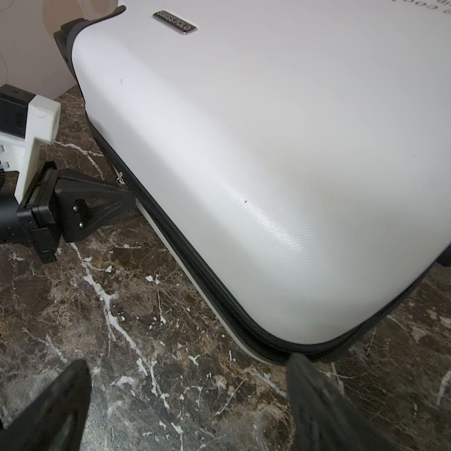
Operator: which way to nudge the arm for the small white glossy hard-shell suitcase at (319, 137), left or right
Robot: right
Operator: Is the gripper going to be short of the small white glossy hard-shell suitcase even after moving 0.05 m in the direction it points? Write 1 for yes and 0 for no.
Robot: 1
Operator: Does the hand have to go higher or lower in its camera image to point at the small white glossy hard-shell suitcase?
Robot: up
